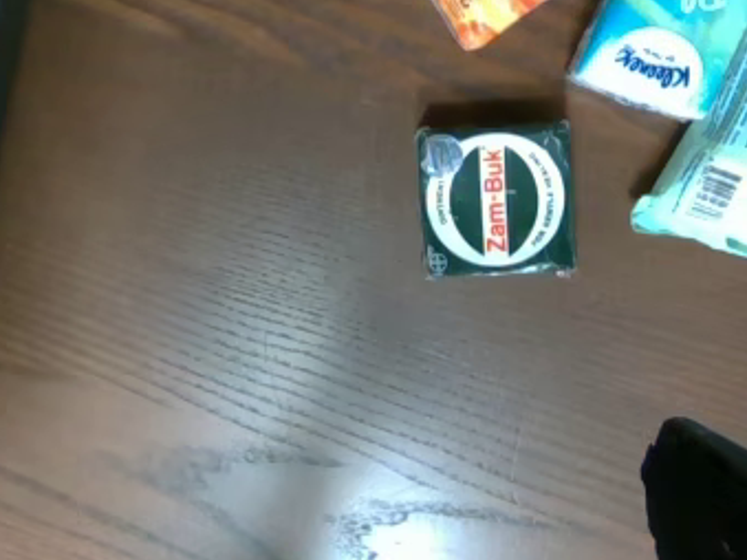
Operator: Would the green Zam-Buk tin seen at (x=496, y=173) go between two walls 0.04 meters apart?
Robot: Nope.
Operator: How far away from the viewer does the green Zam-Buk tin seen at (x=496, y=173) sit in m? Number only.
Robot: 0.293
